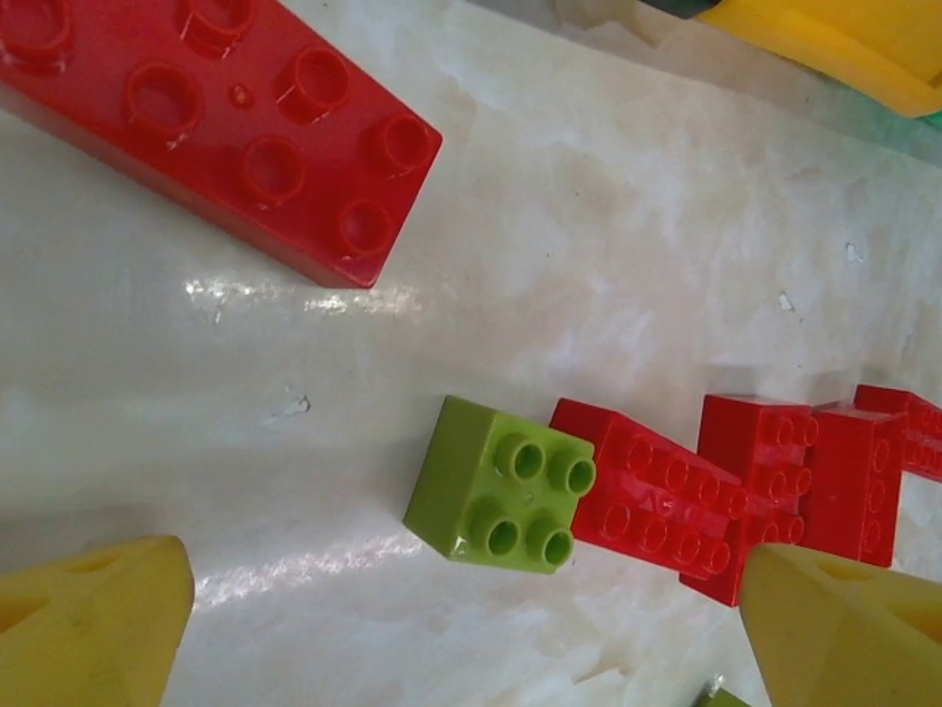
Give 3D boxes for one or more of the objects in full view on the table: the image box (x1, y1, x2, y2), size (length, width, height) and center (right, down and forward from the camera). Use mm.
- green toy brick: [405, 396, 596, 574], [31, 31, 24], [7, 29, 129] mm

